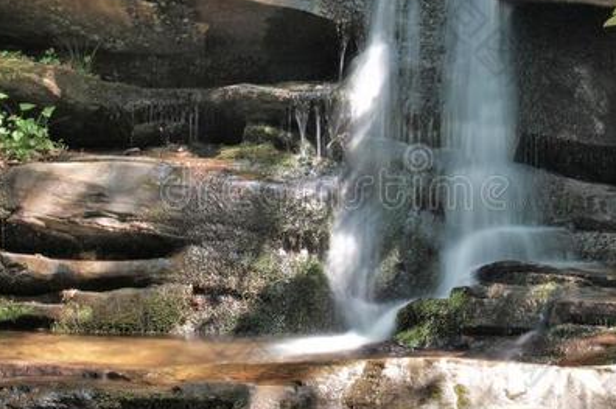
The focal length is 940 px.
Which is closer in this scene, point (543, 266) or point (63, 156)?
point (543, 266)

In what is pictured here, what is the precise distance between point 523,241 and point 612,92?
1.77 metres

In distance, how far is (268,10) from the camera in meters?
9.38

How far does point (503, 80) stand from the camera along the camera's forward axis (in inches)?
367

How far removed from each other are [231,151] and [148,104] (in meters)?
1.15

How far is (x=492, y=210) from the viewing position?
28.4 ft

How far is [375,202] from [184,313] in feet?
6.50

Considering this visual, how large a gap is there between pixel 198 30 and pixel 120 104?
44.0 inches

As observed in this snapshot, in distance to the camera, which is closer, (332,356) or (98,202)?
(332,356)

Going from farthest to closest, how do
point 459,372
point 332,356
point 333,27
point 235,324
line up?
point 333,27 > point 235,324 > point 332,356 > point 459,372

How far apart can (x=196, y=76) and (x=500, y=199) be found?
3.49 m

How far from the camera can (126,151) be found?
9244mm

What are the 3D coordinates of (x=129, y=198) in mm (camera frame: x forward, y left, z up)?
(8059, 1524, 55)

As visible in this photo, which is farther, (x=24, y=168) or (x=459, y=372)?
(x=24, y=168)

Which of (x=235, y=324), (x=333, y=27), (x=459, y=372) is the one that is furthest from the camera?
(x=333, y=27)

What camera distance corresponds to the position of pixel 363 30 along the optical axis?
9624mm

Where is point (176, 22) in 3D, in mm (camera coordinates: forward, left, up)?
(9636, 1358, 1881)

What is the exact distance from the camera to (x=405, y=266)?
26.4 feet

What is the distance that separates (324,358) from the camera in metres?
6.38

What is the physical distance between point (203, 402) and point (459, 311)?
2.17 m

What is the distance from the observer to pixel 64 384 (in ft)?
18.0

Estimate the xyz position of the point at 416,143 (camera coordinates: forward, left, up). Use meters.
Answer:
(9.33, -1.08, 0.61)

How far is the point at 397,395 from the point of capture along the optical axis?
5.07 m
